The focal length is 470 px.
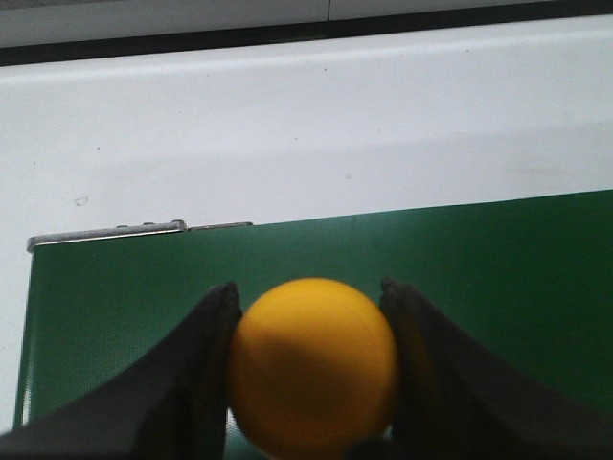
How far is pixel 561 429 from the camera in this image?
6.3 centimetres

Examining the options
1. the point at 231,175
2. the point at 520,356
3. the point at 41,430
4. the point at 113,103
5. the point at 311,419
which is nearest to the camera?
the point at 41,430

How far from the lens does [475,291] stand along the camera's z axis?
0.224 meters

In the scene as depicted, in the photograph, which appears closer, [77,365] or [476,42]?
[77,365]

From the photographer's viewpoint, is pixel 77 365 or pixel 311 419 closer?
pixel 311 419

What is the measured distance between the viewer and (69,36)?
0.349 metres

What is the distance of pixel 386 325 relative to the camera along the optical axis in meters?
0.109

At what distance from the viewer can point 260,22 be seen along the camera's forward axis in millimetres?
354

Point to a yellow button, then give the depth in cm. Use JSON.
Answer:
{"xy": [311, 379], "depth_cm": 10.0}

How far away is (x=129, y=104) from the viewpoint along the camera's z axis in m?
0.343

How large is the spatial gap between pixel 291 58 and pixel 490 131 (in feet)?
0.509

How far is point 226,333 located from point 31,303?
0.543 feet

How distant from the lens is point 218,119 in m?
0.338

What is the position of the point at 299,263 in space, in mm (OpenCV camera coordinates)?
(-4, 27, 230)

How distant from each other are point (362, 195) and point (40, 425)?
263 millimetres

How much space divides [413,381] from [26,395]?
0.633 ft

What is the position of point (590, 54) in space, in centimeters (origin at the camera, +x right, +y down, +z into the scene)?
(21.3, -11.6, 35.6)

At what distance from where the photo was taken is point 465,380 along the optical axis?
0.250ft
